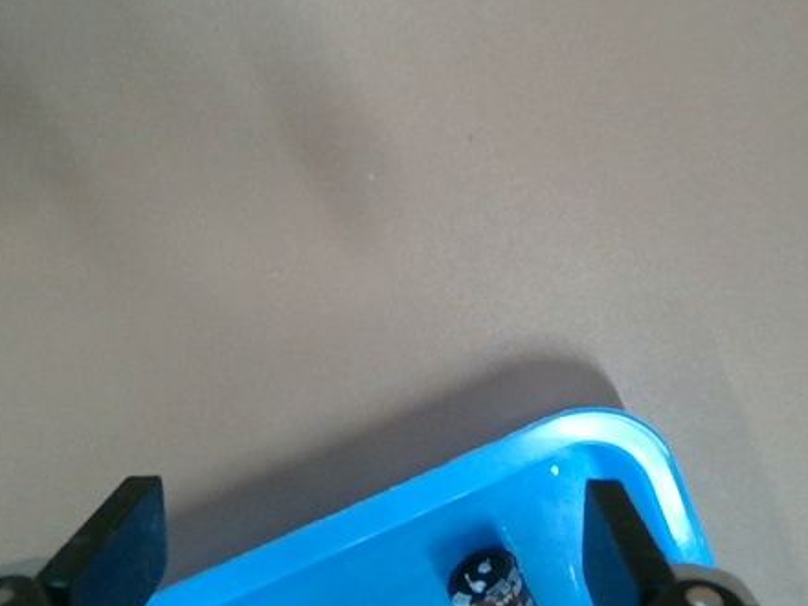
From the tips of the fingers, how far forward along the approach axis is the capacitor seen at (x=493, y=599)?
10 centimetres
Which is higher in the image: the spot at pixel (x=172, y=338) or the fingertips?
the spot at pixel (x=172, y=338)
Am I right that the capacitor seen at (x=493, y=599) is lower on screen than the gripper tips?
yes
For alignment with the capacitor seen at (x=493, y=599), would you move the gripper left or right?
right
